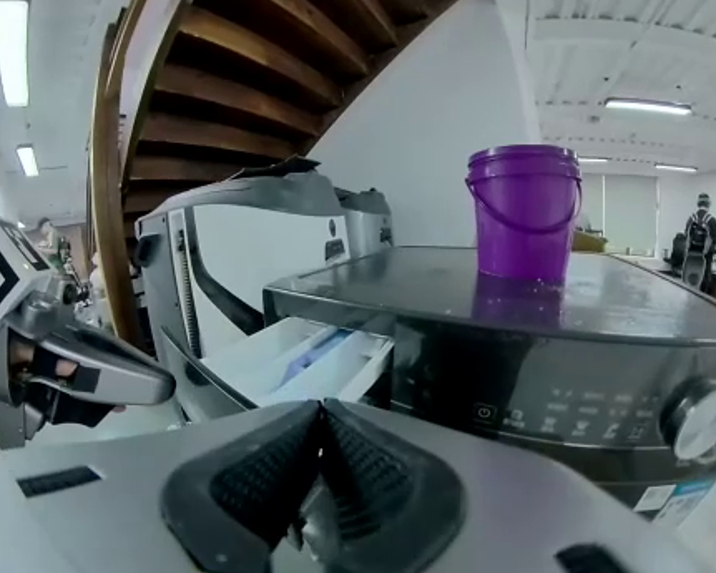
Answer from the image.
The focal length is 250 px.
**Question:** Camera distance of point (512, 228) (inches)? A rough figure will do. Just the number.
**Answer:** 12

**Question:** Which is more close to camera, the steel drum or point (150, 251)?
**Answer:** no steel drum in view

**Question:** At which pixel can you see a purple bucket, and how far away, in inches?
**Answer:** (522, 211), 11 in

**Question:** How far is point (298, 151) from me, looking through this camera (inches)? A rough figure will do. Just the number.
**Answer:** 70

